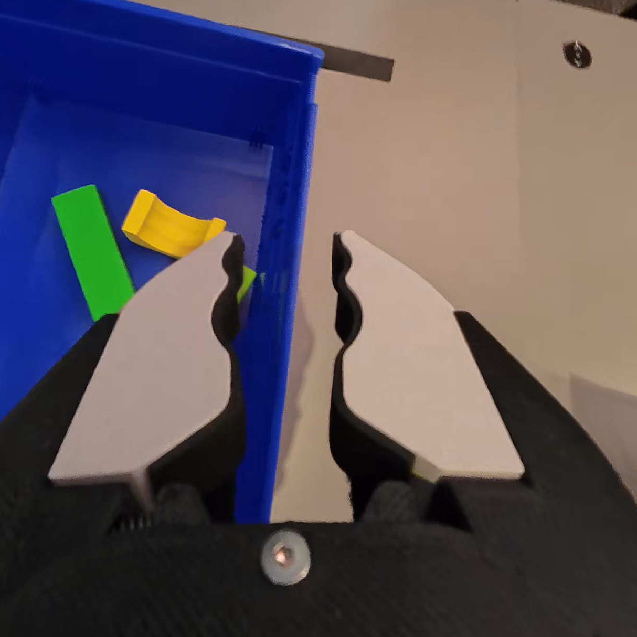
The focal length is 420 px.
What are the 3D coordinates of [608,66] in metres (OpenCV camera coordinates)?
(0.315, -0.275, 0.447)

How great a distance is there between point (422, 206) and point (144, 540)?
0.333 metres

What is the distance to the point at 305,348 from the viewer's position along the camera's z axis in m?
0.315

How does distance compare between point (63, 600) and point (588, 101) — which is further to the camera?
point (588, 101)

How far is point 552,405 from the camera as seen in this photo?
0.079 meters

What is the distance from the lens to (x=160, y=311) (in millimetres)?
94

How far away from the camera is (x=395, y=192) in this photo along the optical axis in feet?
1.121

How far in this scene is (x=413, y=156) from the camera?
34.8cm

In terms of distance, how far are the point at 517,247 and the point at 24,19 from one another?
15.07 inches

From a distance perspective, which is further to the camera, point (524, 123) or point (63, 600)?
point (524, 123)

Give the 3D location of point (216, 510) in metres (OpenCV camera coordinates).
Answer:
(-0.057, 0.103, 0.246)

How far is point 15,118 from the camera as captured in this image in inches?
10.54

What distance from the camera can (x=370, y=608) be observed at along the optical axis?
0.051 metres

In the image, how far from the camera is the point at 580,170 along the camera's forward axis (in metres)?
0.424

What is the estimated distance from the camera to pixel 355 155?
336 mm

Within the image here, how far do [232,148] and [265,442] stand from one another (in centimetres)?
21.7

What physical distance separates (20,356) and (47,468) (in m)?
0.253

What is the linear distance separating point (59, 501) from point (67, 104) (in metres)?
0.321

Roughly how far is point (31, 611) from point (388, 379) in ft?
0.193

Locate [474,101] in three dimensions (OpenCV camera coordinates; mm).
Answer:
(140, -197, 367)
